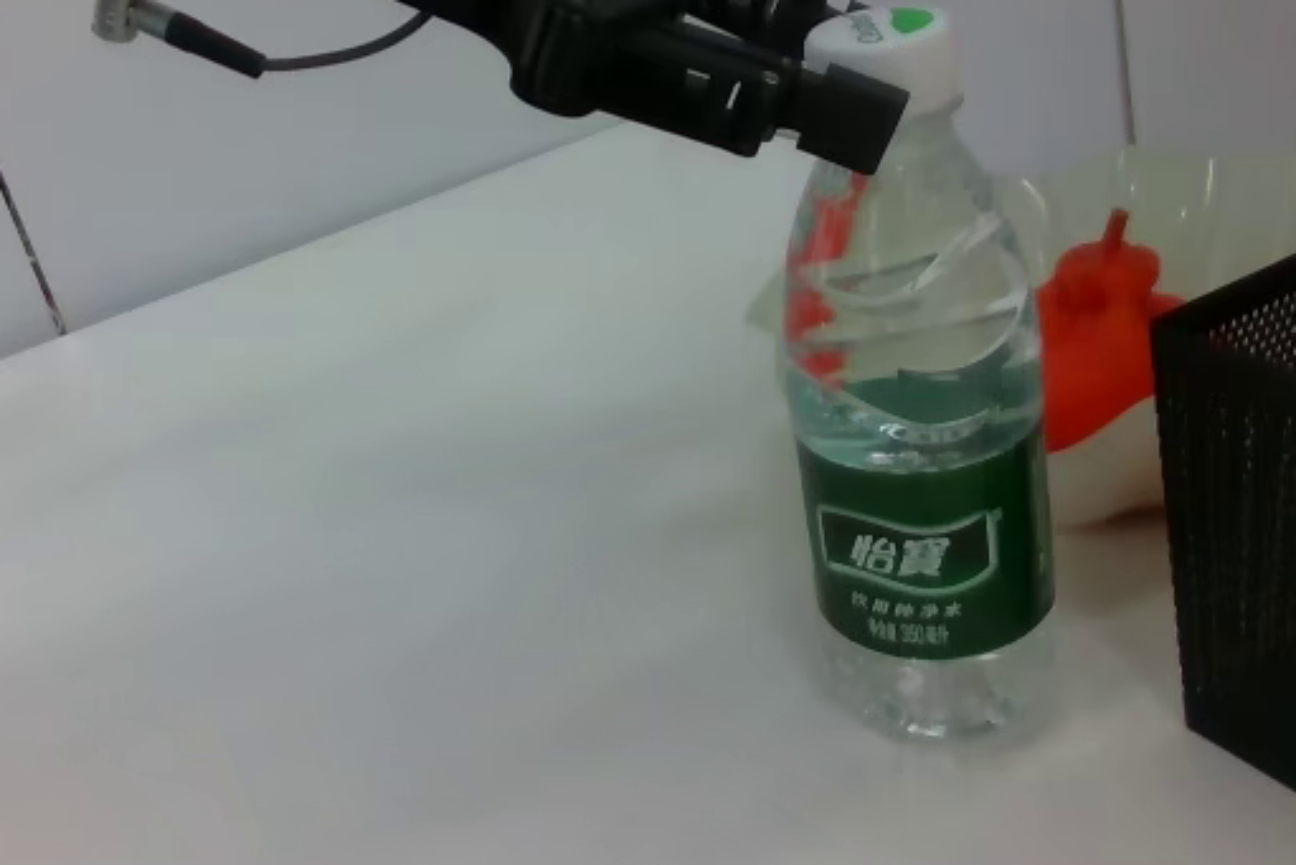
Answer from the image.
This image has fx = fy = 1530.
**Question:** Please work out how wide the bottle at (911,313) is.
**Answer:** 2.2 inches.

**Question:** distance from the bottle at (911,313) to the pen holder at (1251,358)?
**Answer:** 2.7 inches.

